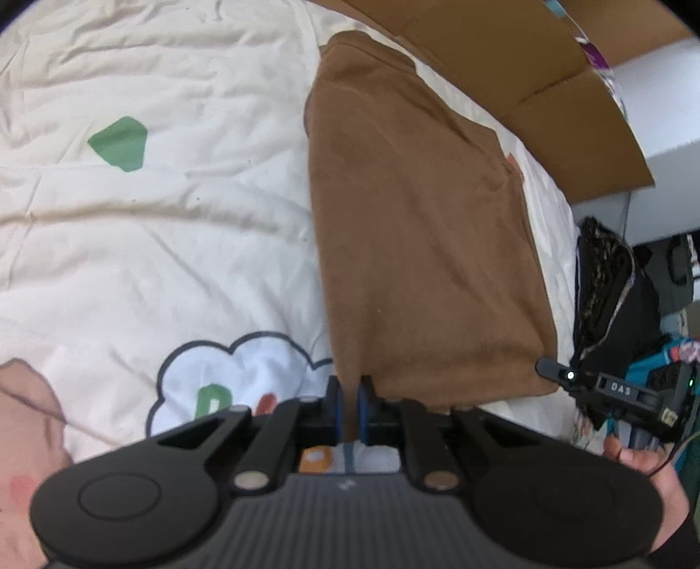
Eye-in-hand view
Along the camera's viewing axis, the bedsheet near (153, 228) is 16.6cm out.
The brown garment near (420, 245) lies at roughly 22.9cm from the camera.
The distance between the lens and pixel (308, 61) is 24.1cm.
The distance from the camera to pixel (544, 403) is 34.3cm.
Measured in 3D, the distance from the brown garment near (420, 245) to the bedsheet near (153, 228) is 18.1cm.
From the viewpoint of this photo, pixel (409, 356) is 21.1cm away.
